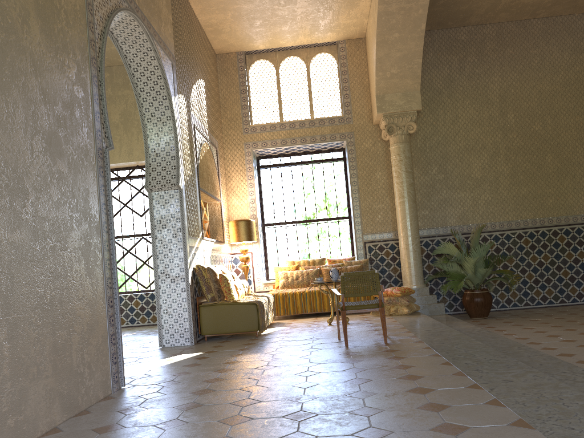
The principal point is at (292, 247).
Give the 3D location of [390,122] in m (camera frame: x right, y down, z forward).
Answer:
(2.71, -3.42, 13.83)

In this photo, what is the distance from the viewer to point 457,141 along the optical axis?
14.7 metres

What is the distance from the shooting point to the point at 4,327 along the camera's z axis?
4.26 m

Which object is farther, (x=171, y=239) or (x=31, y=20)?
(x=171, y=239)

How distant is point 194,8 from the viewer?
12.6 metres

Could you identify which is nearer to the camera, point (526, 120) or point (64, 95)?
point (64, 95)

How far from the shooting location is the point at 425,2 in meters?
11.9

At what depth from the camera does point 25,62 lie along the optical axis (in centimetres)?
493

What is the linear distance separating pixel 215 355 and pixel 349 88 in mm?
9667

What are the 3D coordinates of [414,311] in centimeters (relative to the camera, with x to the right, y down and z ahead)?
(306, 159, 1257)

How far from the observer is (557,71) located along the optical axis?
14.6m

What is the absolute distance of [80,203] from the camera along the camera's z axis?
5808 millimetres

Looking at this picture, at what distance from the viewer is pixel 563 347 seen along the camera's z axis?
8560 millimetres

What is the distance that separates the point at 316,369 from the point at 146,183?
17.8 feet

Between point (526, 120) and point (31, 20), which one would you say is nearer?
point (31, 20)

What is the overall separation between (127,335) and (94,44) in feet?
27.0

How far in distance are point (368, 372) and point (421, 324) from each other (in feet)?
14.1

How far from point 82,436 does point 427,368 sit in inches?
153

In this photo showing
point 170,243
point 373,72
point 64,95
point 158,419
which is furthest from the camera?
point 373,72

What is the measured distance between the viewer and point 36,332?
471 centimetres

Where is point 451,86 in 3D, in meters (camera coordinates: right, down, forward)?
(4.66, -4.68, 14.76)

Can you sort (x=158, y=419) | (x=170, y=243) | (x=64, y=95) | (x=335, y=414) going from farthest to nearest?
1. (x=170, y=243)
2. (x=64, y=95)
3. (x=158, y=419)
4. (x=335, y=414)

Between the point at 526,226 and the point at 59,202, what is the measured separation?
12.9 meters
